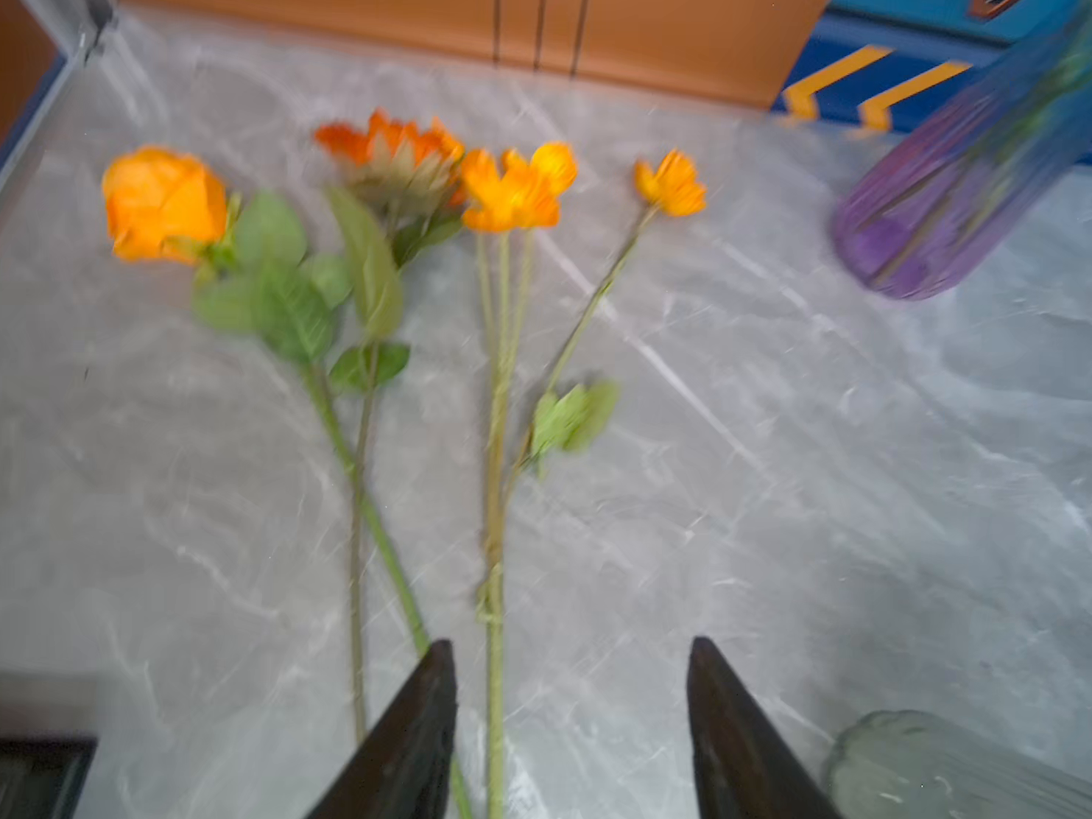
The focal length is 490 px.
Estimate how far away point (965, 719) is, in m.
0.289
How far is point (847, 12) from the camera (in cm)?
42.6
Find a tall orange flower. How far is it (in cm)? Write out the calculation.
Position in the image: (672, 188)
Edges: (641, 194), (696, 177)
Apparent size = √((696 - 641)² + (194 - 177)²) = 58 px
Actual size ≈ 4.2 cm
Distance from the camera = focal length · actual size / apparent size = 490 · 4.2 / 58 = 35.5 cm
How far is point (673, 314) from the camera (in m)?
0.366
